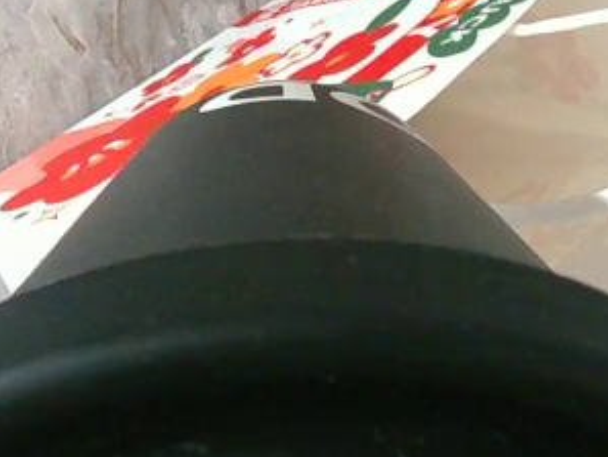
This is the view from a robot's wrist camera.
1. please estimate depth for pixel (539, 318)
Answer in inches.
2.1 in
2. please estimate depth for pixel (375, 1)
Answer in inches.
12.2 in
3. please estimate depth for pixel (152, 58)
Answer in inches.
17.1 in
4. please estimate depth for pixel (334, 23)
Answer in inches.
12.4 in
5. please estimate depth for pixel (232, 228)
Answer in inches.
2.7 in
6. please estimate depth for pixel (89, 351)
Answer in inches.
2.0 in
